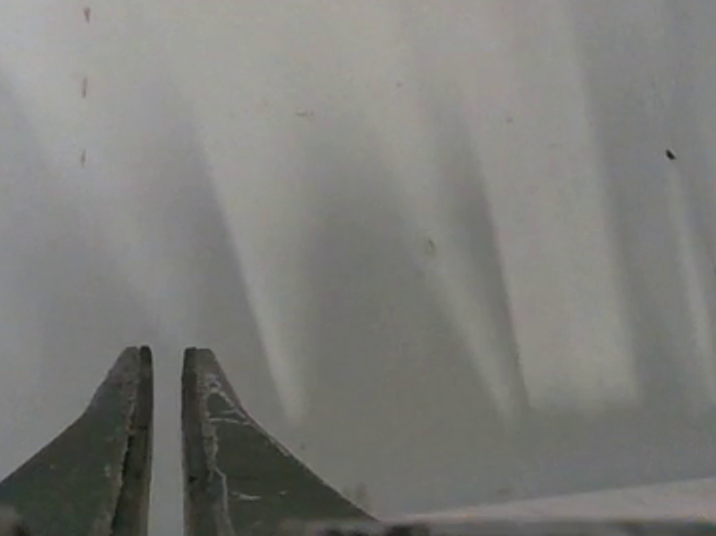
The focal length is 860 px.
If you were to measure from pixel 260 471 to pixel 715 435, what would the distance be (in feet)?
0.91

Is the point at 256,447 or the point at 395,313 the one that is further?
the point at 395,313

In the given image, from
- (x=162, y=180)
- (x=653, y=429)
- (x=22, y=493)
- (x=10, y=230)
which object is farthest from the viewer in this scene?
(x=653, y=429)

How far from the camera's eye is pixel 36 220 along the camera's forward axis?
0.548 ft

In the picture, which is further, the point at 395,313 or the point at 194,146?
the point at 395,313

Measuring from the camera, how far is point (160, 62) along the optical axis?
184 mm

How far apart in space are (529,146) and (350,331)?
0.270ft

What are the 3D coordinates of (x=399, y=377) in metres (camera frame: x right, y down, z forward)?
(0.010, 0.029, 0.234)

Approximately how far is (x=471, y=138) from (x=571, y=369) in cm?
8.1

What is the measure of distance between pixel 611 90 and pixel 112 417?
0.733ft

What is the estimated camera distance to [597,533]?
0.04m

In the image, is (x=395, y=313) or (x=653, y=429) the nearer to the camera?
(x=395, y=313)

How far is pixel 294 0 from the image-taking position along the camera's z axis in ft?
0.68

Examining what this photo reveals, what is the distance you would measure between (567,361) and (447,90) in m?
0.09

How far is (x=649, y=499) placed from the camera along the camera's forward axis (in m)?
0.28

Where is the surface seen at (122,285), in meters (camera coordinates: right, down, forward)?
(-0.051, 0.004, 0.180)

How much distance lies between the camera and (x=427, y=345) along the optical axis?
0.24 meters

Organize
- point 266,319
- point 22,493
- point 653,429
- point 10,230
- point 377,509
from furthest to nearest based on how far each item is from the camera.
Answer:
point 653,429 > point 377,509 > point 266,319 > point 10,230 > point 22,493

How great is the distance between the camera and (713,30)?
318 mm

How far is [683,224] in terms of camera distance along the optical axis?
1.026 feet

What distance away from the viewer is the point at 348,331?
0.22 metres

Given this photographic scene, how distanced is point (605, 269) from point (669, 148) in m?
0.05

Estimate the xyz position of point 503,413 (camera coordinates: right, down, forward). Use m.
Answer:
(0.040, 0.042, 0.260)
